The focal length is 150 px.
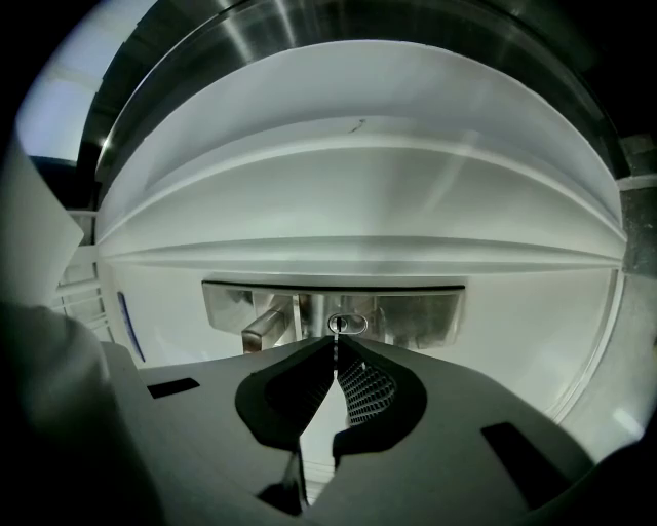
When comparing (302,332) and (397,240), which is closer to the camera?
(397,240)

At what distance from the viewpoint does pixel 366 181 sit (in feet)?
0.338

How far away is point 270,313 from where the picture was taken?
155mm

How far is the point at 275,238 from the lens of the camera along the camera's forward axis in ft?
0.421

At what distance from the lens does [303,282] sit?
15.5 centimetres

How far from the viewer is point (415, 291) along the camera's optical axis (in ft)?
0.452

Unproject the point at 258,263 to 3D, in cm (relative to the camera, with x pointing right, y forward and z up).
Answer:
(-6.9, 13.8, -0.2)

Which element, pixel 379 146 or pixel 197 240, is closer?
pixel 379 146

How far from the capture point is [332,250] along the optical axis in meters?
0.124

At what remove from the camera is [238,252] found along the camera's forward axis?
0.454 ft

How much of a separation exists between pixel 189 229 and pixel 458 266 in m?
0.280

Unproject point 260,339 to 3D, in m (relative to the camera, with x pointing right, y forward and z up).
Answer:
(-0.060, 0.116, -0.065)

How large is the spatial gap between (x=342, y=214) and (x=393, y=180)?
0.148 feet

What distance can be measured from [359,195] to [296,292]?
0.110 metres

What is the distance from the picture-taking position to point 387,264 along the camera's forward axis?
0.121m

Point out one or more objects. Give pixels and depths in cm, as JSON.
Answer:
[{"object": "oval keyhole", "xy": [348, 324], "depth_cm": 15.4}]

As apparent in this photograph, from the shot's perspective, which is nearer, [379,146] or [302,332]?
[379,146]

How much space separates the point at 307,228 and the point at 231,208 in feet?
0.253
